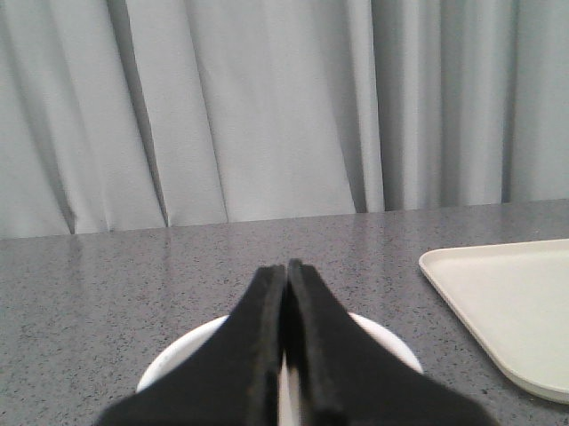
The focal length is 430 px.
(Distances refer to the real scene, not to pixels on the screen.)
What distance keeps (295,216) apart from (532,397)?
430 millimetres

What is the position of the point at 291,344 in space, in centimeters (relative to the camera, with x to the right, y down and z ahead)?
(0.1, 3.6, 10.4)

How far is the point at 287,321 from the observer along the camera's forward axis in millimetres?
111

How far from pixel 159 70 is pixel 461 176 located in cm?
46.1

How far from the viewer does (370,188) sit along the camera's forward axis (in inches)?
25.57

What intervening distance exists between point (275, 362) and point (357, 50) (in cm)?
57.5

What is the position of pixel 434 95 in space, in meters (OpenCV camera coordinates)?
(0.217, -0.143, 0.638)

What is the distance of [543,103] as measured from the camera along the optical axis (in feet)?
2.080

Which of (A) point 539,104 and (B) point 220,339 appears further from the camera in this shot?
(A) point 539,104

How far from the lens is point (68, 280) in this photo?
1.578ft

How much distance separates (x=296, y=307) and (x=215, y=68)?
1.845 feet

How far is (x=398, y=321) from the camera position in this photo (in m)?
0.343

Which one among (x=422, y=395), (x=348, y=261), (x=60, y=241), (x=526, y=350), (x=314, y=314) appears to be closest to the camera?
(x=422, y=395)

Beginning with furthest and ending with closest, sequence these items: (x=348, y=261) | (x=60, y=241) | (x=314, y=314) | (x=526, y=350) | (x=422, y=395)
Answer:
(x=60, y=241)
(x=348, y=261)
(x=526, y=350)
(x=314, y=314)
(x=422, y=395)

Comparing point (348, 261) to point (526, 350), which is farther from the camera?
point (348, 261)

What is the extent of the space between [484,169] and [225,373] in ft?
2.119

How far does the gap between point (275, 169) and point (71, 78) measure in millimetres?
304

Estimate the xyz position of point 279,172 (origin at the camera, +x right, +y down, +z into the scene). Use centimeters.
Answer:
(-0.8, -3.0, 63.9)

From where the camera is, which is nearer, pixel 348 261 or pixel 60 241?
pixel 348 261

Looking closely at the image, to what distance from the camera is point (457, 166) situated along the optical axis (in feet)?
2.160

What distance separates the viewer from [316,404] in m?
0.061

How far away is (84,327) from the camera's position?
1.223 ft

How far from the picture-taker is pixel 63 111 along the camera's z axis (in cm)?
62.0
